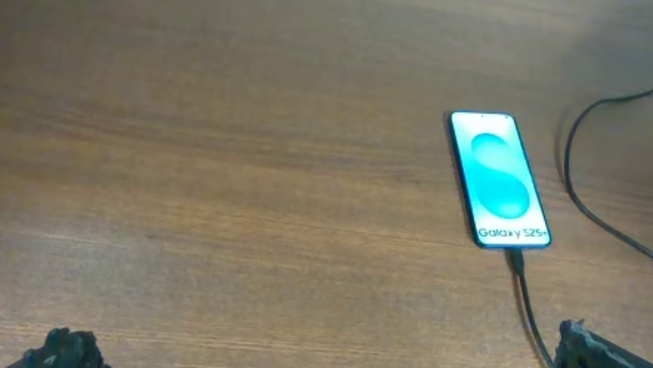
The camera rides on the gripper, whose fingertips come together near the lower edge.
Input: How far is the phone from the end effector fingertips?
[A] 41.1cm [B] 19.3cm
Output: A
